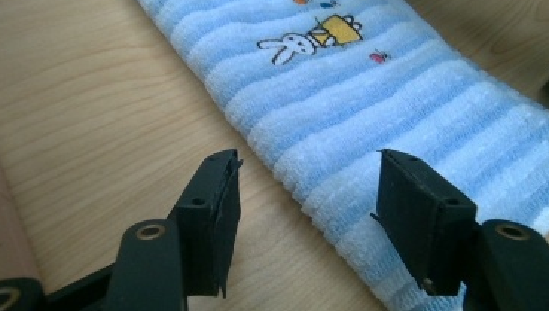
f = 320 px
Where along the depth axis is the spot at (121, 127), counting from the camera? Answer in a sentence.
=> The camera is separated from the spot at (121, 127) by 5.9 inches.
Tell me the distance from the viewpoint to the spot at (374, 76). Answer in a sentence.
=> Along the camera's viewing axis, the spot at (374, 76) is 6.1 inches out.
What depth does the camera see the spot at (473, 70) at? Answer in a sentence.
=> Looking through the camera, the spot at (473, 70) is about 6.3 inches away.
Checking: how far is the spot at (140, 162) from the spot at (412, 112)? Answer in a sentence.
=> The 3D distance between the spot at (140, 162) and the spot at (412, 112) comes to 4.8 inches.
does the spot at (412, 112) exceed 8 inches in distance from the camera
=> No
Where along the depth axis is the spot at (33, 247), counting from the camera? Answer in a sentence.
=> Seen from the camera, the spot at (33, 247) lies at a depth of 4.7 inches.
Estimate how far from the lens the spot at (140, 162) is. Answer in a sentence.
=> The distance between the camera and the spot at (140, 162) comes out to 5.5 inches.
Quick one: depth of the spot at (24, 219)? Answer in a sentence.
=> Relative to the camera, the spot at (24, 219) sits at a depth of 4.9 inches.
